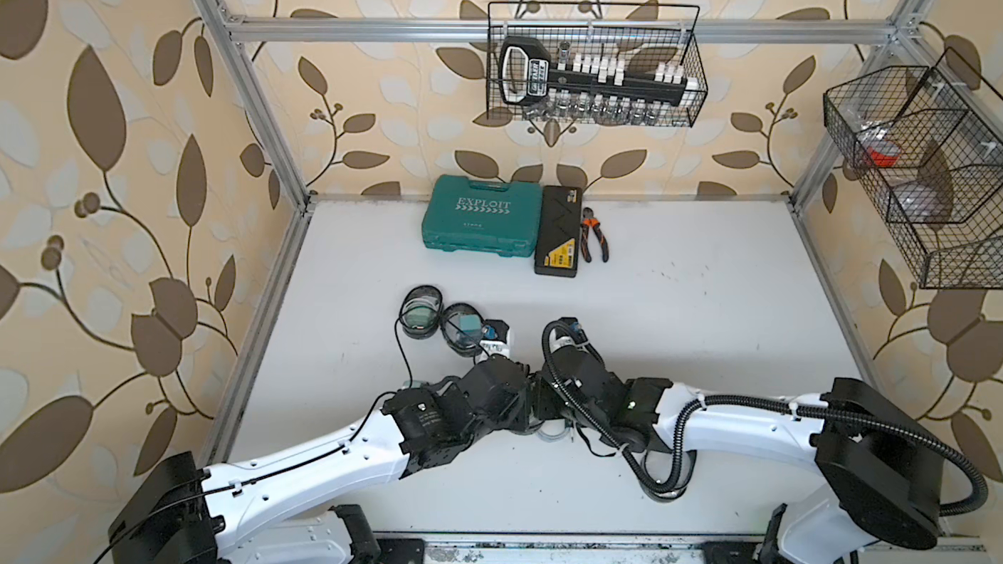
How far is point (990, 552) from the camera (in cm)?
76.5
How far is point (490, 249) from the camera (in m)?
1.094
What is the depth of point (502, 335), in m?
0.720
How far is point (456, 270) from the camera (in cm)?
111.1
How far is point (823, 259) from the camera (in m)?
1.178
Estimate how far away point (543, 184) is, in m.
1.235
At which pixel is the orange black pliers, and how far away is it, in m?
(589, 222), 1.169 m
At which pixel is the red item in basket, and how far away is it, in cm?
(882, 147), 81.2 cm
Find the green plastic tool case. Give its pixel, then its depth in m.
(465, 216), 1.142 m
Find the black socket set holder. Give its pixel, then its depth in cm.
(528, 73), 86.0 cm
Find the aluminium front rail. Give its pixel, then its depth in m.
(453, 562), 0.766 m
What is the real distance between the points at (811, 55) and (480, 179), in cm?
71.4
